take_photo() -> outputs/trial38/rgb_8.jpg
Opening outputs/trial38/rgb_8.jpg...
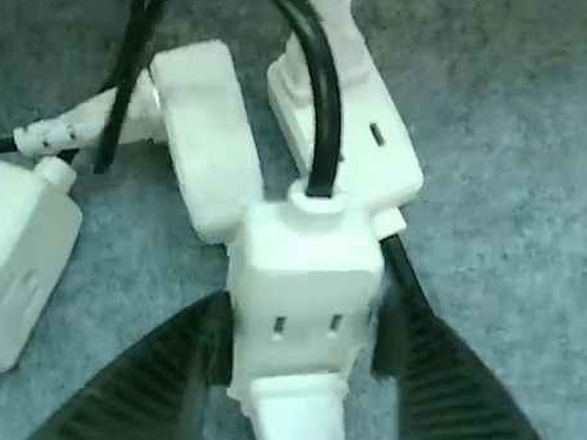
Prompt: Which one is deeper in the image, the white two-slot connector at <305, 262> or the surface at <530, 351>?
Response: the surface at <530, 351>

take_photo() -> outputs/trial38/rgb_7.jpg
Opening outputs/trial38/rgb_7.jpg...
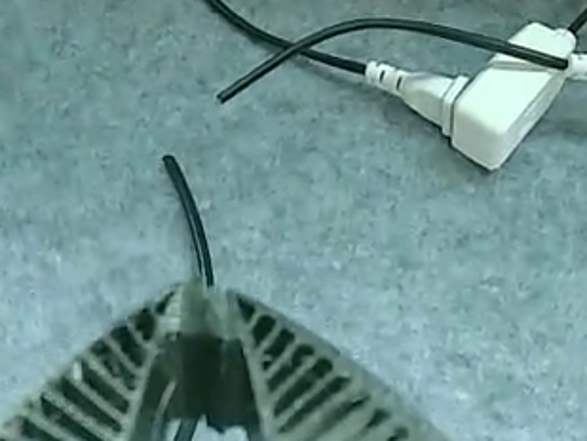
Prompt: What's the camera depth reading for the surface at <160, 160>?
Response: around 32.3 cm

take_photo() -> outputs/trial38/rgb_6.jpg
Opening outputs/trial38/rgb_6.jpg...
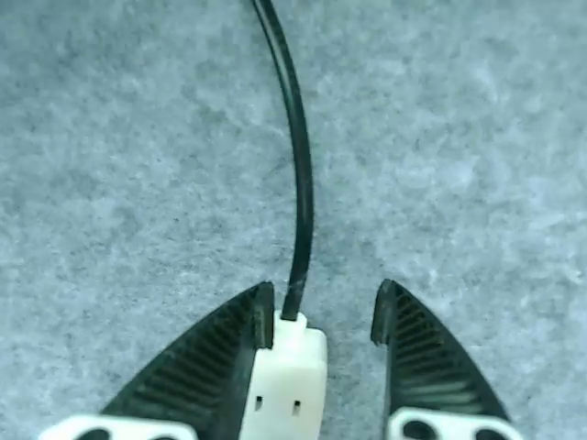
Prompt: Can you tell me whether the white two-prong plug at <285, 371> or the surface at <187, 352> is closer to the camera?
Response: the surface at <187, 352>

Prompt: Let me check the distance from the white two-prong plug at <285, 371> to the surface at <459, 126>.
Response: around 9.1 cm

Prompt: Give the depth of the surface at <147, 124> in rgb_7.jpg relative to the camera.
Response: around 32.9 cm

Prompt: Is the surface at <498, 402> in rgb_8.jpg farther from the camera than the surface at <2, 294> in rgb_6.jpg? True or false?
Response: false

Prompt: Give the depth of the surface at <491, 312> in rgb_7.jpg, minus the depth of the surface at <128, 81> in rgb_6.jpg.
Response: 16.8 cm

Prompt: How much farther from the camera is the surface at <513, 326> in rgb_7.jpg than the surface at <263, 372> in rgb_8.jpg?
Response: 16.8 cm

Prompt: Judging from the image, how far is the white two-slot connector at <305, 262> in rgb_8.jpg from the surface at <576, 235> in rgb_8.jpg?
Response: around 10.0 cm

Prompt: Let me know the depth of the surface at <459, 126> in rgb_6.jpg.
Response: around 12.0 cm

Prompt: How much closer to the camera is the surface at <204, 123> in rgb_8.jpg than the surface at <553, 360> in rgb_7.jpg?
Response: 14.2 cm

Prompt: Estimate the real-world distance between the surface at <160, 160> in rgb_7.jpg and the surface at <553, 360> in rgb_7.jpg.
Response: around 15.5 cm

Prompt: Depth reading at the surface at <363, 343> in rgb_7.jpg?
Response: around 29.3 cm

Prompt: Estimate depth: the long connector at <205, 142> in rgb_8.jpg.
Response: around 14.4 cm

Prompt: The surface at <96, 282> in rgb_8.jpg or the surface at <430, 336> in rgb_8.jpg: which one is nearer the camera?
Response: the surface at <430, 336> in rgb_8.jpg

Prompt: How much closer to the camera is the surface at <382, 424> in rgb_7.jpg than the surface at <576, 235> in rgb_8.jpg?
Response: 7.2 cm

